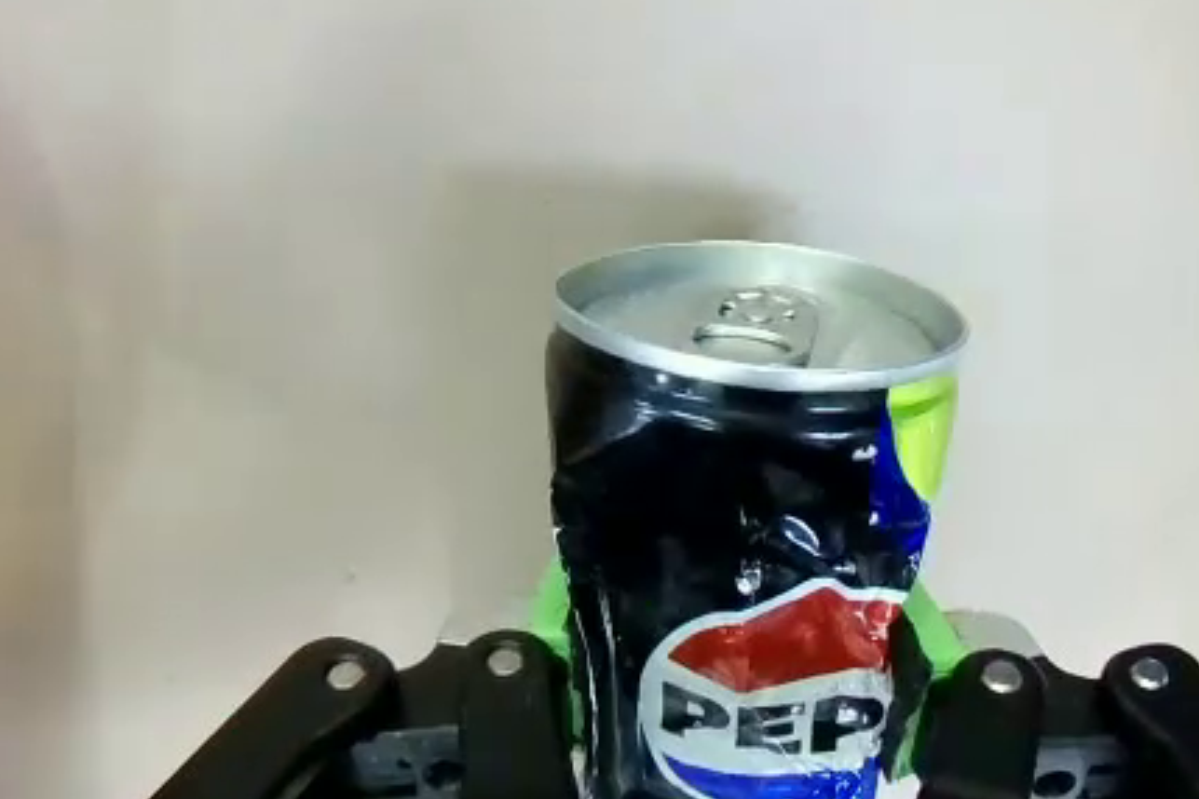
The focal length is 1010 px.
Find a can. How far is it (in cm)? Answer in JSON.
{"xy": [747, 392], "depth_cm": 11.3}
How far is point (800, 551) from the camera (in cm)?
11.5
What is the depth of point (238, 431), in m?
0.153
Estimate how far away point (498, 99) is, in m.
0.148
